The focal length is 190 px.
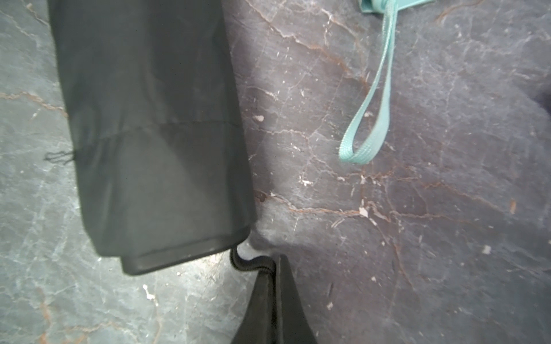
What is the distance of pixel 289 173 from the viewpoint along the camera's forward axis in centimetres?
10.3

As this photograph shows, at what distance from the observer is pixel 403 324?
0.319 feet

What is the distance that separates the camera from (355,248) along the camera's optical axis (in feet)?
0.33

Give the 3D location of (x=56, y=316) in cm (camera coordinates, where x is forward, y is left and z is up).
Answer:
(10.1, 11.2, -7.3)

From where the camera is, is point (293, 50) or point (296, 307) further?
point (293, 50)

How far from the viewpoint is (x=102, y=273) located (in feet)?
0.33

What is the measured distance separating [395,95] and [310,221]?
78 millimetres

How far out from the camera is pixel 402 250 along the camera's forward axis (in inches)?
3.92

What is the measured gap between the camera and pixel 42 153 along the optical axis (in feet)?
0.35

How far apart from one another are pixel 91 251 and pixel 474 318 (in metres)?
0.20

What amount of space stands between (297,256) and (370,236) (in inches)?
1.55

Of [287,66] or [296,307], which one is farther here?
[287,66]

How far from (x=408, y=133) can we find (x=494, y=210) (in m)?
0.06

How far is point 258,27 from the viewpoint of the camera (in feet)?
0.36

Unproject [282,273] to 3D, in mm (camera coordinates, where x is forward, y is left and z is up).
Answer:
(82, -5, -42)

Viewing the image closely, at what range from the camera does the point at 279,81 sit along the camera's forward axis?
0.11m

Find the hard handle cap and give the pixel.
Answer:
(176, 258)
